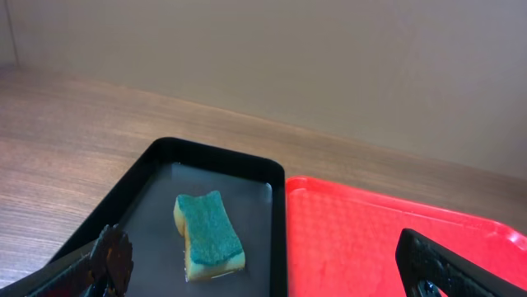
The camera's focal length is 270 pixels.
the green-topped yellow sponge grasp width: 0.049 metres
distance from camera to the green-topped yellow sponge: 0.266 metres
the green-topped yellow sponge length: 0.092 metres
